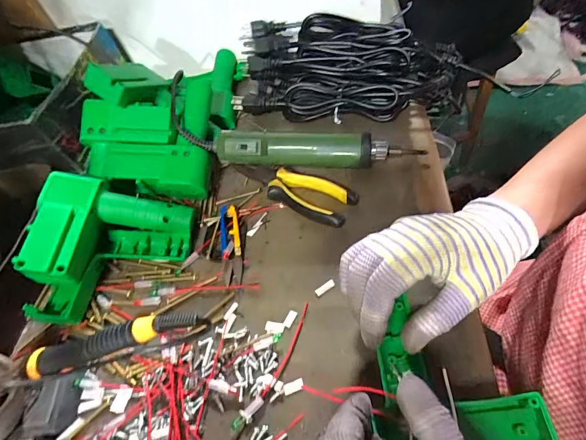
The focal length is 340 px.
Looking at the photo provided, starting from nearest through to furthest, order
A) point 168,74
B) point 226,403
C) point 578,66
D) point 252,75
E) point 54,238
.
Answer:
1. point 226,403
2. point 54,238
3. point 252,75
4. point 168,74
5. point 578,66

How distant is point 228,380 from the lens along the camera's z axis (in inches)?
12.07

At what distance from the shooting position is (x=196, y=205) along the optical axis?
1.462 ft

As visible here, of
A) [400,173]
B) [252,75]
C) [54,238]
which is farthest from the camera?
[252,75]

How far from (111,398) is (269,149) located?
30.1 centimetres

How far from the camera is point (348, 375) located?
0.29 metres

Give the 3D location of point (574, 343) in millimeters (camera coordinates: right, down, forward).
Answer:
(192, 85, 228)

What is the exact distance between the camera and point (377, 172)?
42.1cm

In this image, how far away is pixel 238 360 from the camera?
1.027 feet

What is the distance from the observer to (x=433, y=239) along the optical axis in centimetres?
22.6

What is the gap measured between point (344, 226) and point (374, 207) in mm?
43

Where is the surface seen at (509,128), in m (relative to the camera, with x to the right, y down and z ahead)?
(0.933, -0.394, 1.467)

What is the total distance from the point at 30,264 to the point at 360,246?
30.7 centimetres

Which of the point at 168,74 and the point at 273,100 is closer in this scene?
the point at 273,100

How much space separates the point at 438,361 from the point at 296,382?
12.1cm

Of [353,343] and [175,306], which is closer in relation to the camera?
[353,343]

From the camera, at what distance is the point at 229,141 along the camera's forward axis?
1.347ft

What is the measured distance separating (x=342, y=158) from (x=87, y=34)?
43.9 centimetres

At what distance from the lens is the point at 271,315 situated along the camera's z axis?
33.7cm

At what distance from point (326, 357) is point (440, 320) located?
11.5cm

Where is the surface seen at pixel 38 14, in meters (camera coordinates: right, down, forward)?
(-0.374, -0.302, 0.526)

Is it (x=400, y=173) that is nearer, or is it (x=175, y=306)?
(x=175, y=306)

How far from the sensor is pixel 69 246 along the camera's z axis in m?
0.35
